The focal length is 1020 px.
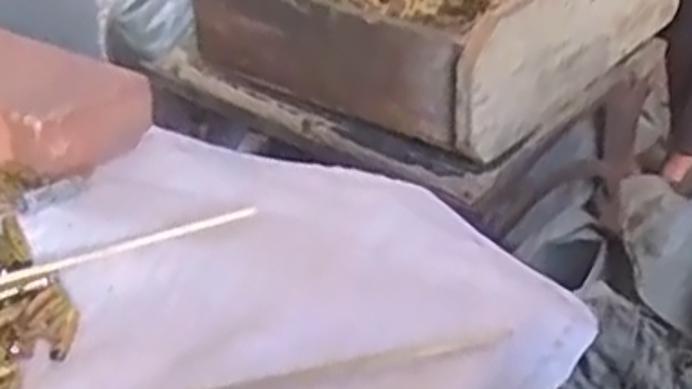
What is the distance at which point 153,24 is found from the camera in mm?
1651

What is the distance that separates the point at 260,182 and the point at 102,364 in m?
0.169

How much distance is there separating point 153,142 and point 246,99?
346 mm

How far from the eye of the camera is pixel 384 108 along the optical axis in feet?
3.424

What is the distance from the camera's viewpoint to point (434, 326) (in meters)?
0.562

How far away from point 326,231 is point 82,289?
145 millimetres

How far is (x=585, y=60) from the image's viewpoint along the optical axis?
1.072m

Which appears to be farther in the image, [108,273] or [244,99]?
[244,99]

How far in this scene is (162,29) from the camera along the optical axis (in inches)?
64.62

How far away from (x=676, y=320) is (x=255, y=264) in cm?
36.5

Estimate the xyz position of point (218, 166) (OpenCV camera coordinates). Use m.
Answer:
(-0.088, -0.020, 0.717)

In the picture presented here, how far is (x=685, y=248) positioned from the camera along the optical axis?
2.507 feet

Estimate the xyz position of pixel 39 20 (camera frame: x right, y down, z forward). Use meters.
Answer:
(-0.281, -0.160, 0.956)

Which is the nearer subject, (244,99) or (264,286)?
(264,286)

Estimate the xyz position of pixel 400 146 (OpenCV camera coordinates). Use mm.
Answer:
(54, -48, 1009)

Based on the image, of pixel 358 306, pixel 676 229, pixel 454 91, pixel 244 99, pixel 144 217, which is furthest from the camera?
pixel 244 99

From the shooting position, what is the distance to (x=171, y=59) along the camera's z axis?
1.186 metres

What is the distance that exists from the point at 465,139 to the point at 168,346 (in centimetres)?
44.6

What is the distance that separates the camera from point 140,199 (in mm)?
674

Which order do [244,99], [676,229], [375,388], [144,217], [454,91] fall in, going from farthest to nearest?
[244,99] → [454,91] → [676,229] → [144,217] → [375,388]

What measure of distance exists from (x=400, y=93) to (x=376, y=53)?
0.150 feet

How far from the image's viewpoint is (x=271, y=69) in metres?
1.119

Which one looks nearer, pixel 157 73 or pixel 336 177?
pixel 336 177
